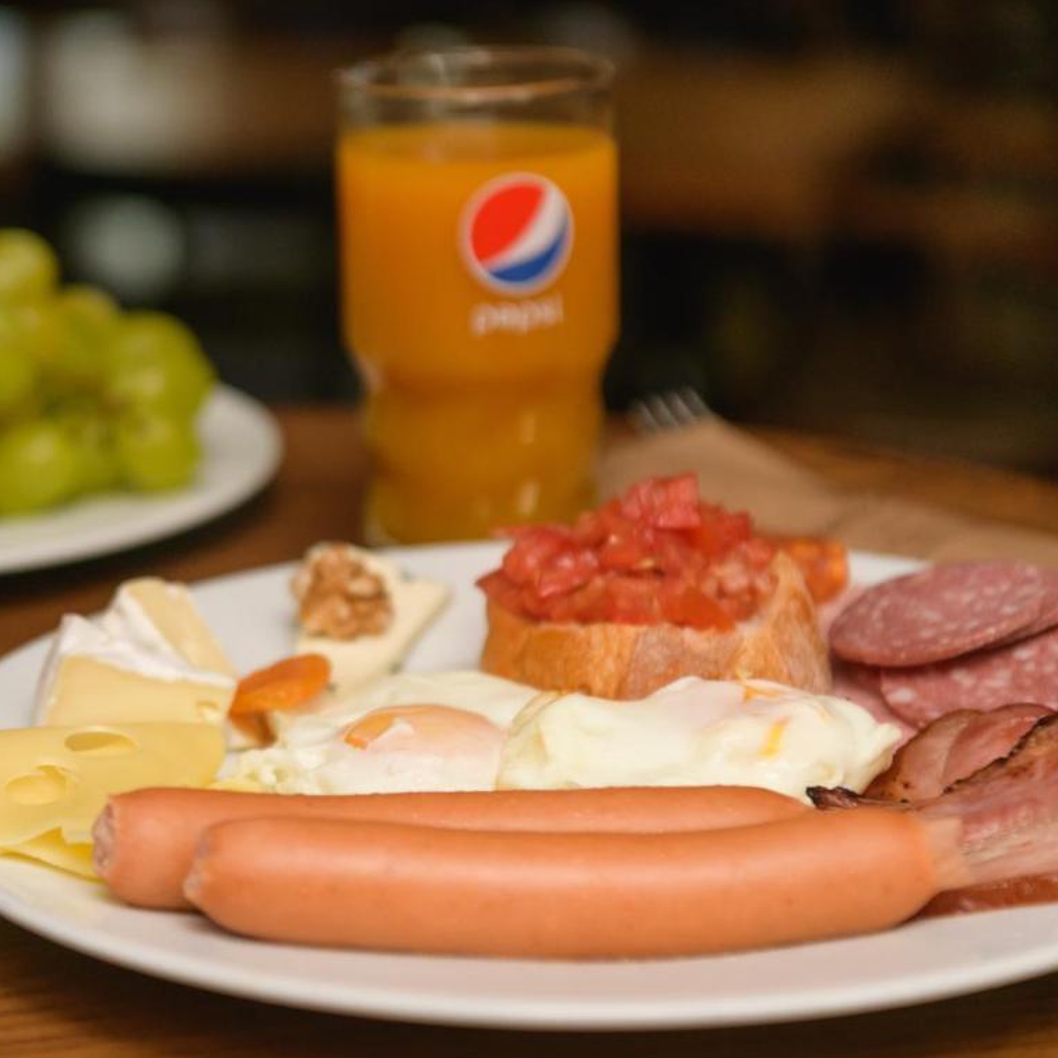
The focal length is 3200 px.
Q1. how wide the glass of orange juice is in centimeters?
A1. roughly 7 cm

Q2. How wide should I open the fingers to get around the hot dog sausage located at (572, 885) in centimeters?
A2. roughly 2 cm

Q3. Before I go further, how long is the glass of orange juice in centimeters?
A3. roughly 13 cm

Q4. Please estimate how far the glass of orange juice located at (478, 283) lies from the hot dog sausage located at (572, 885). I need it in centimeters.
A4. roughly 28 cm

